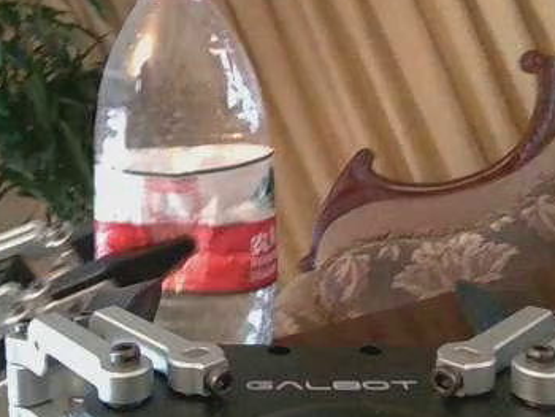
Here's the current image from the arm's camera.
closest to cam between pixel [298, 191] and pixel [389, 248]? Pixel [389, 248]
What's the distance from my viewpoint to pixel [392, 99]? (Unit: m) Roughly 2.35 m
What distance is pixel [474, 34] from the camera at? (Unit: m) Roughly 2.17 m
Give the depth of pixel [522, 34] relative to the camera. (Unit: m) Roughly 2.08 m
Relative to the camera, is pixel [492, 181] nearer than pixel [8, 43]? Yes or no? Yes
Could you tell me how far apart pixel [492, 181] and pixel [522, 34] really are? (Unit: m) Roughly 0.66 m
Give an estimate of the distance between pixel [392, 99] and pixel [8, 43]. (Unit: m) Roughly 1.41 m
